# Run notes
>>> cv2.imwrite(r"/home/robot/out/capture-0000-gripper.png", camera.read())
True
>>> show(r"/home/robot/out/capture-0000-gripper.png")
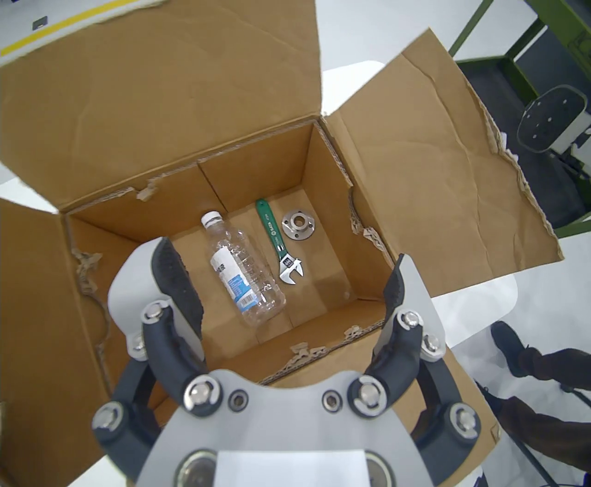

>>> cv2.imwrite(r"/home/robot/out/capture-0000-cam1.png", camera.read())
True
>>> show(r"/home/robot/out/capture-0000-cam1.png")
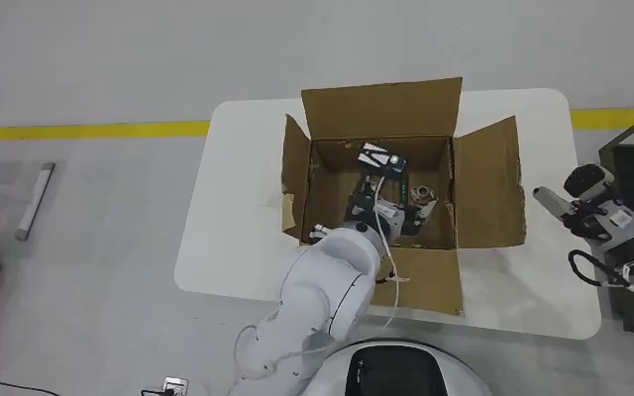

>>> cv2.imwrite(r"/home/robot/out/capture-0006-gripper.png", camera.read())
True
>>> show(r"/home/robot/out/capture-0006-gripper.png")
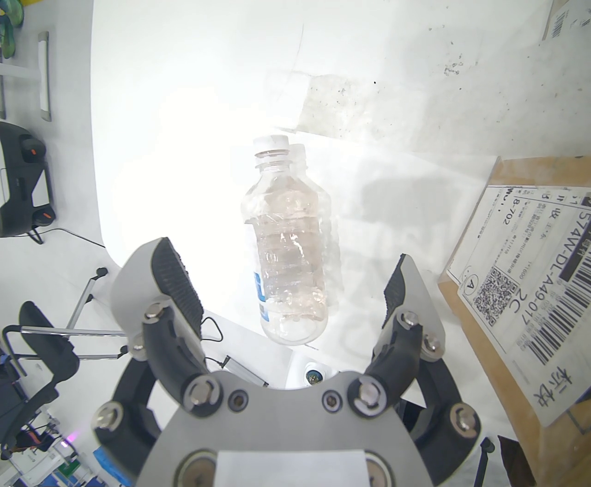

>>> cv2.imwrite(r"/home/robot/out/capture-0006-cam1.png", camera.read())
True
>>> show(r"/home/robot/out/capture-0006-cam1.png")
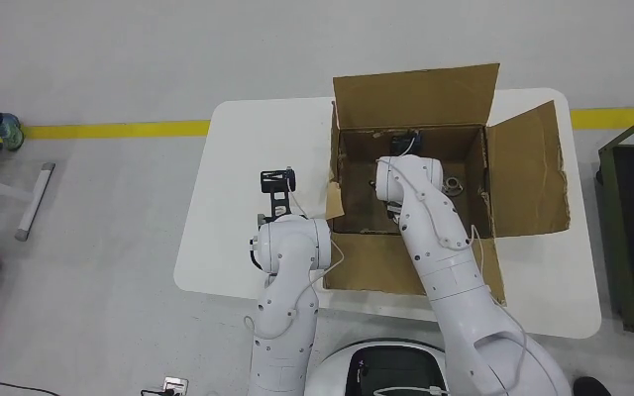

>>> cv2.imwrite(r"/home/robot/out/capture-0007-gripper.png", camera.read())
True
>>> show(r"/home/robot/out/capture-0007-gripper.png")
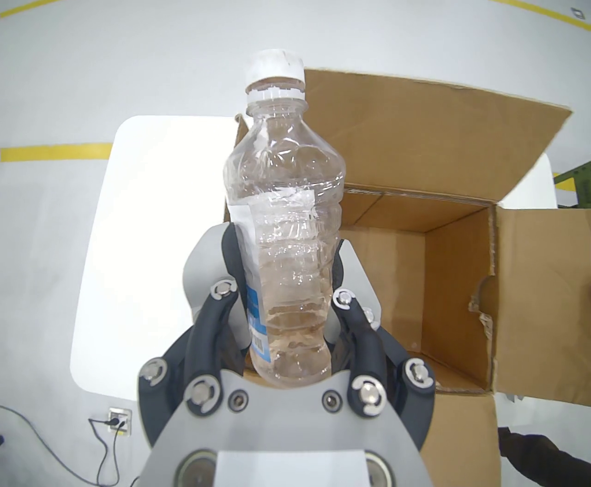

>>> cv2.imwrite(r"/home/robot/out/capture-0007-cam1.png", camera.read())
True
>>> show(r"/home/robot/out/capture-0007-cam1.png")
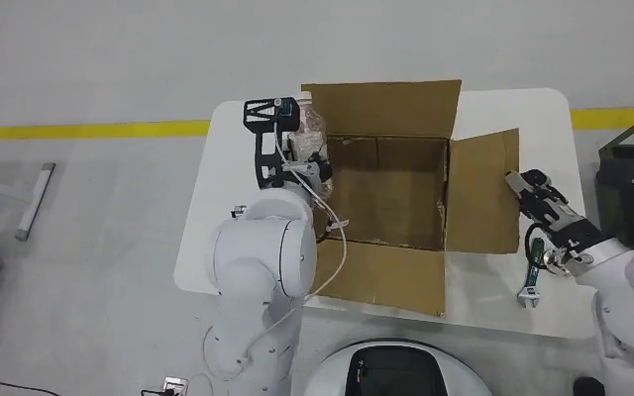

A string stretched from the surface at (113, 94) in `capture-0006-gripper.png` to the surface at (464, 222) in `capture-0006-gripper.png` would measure 41 cm.
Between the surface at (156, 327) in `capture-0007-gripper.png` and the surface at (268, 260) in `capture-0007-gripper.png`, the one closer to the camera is the surface at (268, 260) in `capture-0007-gripper.png`.
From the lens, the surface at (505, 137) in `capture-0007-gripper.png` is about 21 cm away.
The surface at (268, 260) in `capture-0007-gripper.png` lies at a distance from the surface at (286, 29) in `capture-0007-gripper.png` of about 174 cm.
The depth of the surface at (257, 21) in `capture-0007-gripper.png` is 127 cm.
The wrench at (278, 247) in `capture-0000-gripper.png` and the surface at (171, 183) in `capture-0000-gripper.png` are 18 cm apart.
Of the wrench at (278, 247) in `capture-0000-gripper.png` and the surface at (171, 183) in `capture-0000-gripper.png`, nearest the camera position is the surface at (171, 183) in `capture-0000-gripper.png`.
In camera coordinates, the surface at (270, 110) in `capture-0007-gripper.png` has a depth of 11 cm.
